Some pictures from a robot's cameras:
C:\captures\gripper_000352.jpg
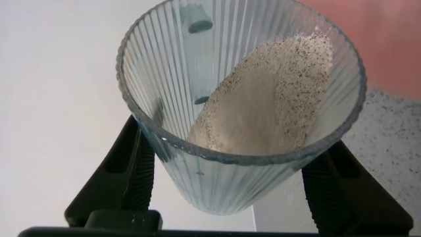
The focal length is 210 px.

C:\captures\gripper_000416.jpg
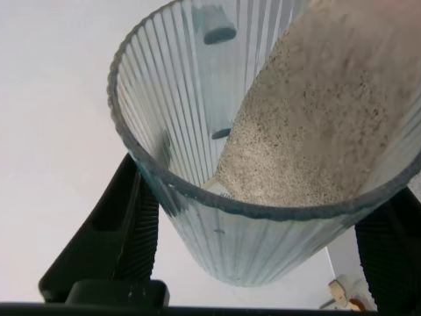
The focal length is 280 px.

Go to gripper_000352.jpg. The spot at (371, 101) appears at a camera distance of 201 mm.
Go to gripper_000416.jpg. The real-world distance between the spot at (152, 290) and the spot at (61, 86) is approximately 392 mm.
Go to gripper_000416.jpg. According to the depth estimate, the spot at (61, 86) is 384 mm from the camera.
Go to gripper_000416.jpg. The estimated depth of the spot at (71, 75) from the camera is 377 mm.
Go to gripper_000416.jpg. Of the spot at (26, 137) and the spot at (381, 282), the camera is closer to the spot at (381, 282).
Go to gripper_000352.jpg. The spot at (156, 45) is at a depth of 105 mm.
